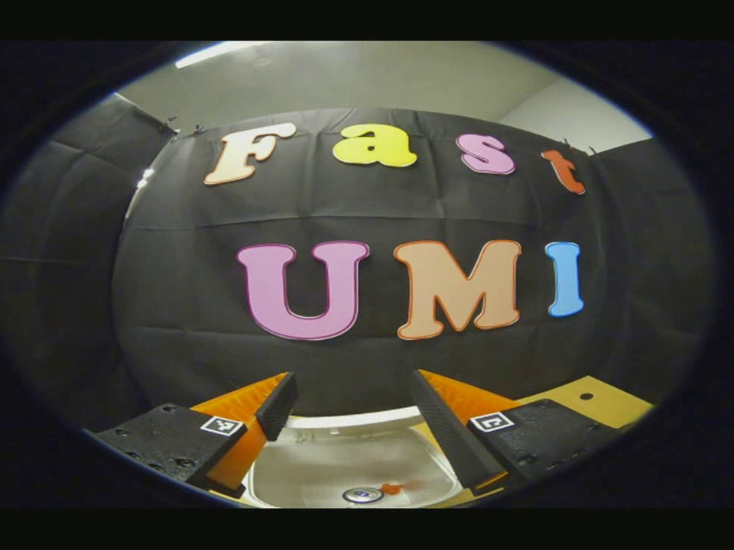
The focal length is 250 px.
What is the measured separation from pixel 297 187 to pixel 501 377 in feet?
2.71

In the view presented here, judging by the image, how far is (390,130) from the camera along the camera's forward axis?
0.58m

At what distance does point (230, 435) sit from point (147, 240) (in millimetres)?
782

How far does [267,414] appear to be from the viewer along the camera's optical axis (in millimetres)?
89

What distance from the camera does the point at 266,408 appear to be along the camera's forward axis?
0.297 feet

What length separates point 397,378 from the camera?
566 millimetres

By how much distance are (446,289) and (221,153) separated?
776mm

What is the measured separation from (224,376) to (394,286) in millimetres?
545

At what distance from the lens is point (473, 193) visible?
1.815 ft

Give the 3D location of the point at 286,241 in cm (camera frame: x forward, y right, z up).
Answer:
(53.3, -18.7, 9.1)

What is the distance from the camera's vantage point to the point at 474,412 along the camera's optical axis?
0.08 metres

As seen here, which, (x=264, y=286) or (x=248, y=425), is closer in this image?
(x=248, y=425)

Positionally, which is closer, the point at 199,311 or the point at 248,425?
the point at 248,425

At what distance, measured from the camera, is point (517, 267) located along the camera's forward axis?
0.54 meters

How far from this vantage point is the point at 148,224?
19.58 inches

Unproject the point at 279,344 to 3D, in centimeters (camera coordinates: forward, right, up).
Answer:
(54.4, -21.5, -19.7)

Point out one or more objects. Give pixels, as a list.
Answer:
- table (589, 402)

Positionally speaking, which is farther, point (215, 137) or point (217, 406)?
point (215, 137)
